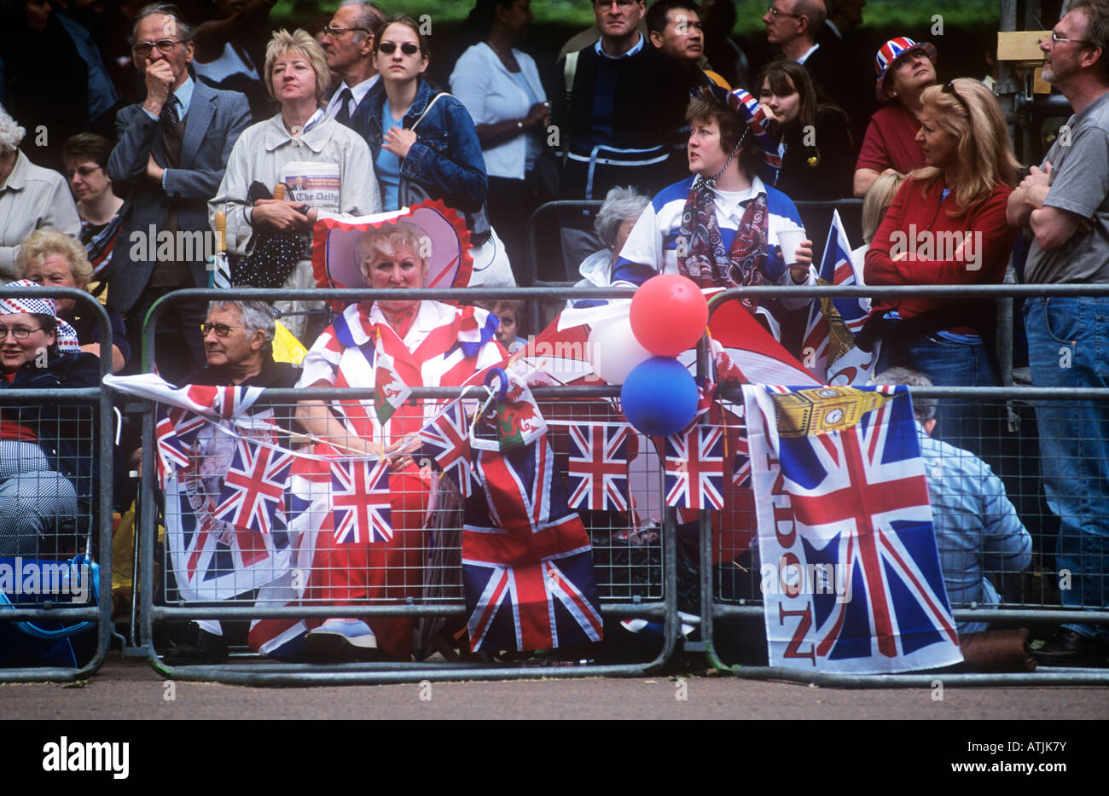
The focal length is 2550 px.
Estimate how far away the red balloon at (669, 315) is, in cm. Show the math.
Edge pixels: (669, 274), (669, 357)
Real span ≈ 31.1 cm
Apparent span = 357 - 274 = 83 px
Distance = focal length * real span / apparent span = 2550 * 31.1 / 83 = 955.5 cm
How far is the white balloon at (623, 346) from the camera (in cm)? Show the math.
Edge pixels: (594, 325), (626, 377)
Real span ≈ 24.3 cm
Apparent span = sqrt((626 - 594)^2 + (377 - 325)^2) = 61 px
Distance = focal length * real span / apparent span = 2550 * 24.3 / 61 = 1015.8 cm
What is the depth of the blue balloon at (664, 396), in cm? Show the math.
Edge pixels: (660, 356), (660, 436)
Real span ≈ 30.0 cm
Apparent span = 436 - 356 = 80 px
Distance = focal length * real span / apparent span = 2550 * 30.0 / 80 = 956.2 cm
